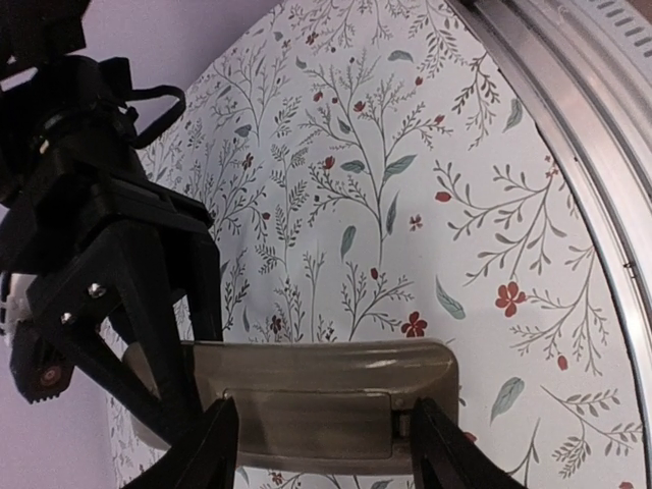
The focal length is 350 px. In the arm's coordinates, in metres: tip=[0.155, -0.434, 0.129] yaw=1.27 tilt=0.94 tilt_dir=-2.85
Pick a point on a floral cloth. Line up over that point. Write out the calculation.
Floral cloth: pixel (381, 185)
Going straight down, the gripper lands at: (333, 417)
Error right in the image: about -0.042 m, ignoring height (the point only appears right of the landing spot because of the viewpoint)
Error up in the image: about 0.137 m
Image right, in the arm's axes = (cos(yaw), sin(yaw)) = (cos(1.27), sin(1.27)) = (0.296, 0.955)
Image up, in the arm's axes = (-sin(yaw), cos(yaw)) = (-0.955, 0.296)
Move = error right * image right + error up * image up = -0.042 * (0.296, 0.955) + 0.137 * (-0.955, 0.296) = (-0.143, 0.000) m
Target = tip + move = (0.155, -0.434) + (-0.143, 0.000) = (0.012, -0.434) m
Distance to move = sqrt((-0.143)^2 + 0.000^2) = 0.143 m
Already lined up (within 0.02 m)? 0.143 >= 0.02, so no
